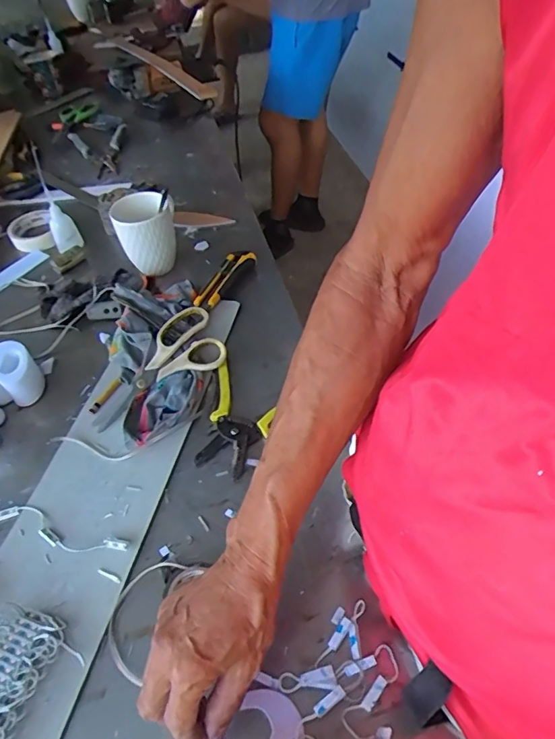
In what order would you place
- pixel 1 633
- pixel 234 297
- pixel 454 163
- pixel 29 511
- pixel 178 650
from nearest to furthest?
pixel 454 163 → pixel 178 650 → pixel 1 633 → pixel 29 511 → pixel 234 297

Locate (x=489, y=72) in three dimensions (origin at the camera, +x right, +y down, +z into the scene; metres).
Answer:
(0.102, -0.143, 0.242)

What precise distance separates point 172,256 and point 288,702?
0.602m

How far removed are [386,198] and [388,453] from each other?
16.0 centimetres

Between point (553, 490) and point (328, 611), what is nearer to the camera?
point (553, 490)

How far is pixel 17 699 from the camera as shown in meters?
0.392

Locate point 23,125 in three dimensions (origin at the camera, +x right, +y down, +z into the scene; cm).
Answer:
(-56.2, -54.1, 111.3)

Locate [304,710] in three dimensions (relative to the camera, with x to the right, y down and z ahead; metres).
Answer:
(0.021, 0.263, 0.388)

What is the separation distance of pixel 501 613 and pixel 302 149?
186.3 cm

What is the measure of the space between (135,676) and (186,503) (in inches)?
6.08

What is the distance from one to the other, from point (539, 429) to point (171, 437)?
0.400 meters

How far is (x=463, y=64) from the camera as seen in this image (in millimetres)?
245

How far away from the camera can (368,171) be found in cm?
227.3

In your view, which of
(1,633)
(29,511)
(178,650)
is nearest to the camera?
(178,650)

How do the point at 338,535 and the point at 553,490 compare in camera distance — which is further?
the point at 338,535

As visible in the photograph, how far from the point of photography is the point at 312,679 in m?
0.390

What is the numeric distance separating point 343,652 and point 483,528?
0.741ft

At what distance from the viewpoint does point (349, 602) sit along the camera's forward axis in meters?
0.440

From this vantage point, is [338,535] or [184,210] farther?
[184,210]

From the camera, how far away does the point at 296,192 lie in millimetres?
2040

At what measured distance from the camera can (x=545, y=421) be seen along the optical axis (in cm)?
23.5

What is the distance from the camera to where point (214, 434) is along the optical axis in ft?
1.853

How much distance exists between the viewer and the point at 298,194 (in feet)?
6.769
